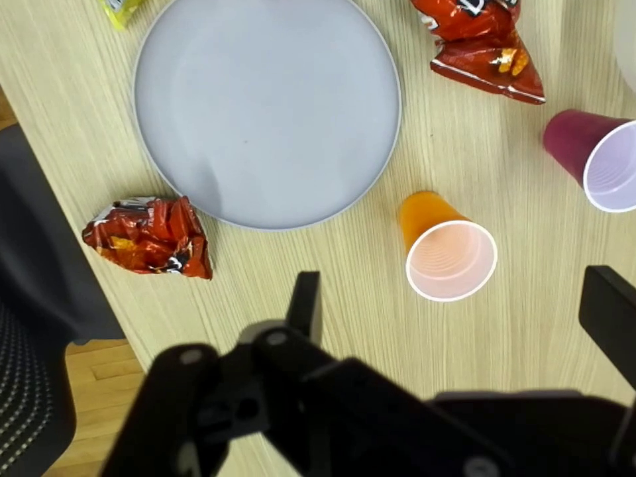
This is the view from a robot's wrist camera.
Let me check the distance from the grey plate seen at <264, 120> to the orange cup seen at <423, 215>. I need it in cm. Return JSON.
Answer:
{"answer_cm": 19.3}
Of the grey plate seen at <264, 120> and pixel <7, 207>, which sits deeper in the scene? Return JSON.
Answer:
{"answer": "pixel <7, 207>"}
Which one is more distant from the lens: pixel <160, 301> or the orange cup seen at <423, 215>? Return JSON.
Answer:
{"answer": "pixel <160, 301>"}
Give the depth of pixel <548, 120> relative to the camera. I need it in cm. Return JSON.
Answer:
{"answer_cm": 52.7}
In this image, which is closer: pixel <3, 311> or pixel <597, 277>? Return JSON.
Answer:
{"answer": "pixel <597, 277>"}
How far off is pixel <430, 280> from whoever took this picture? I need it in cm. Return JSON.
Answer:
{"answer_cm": 54.1}
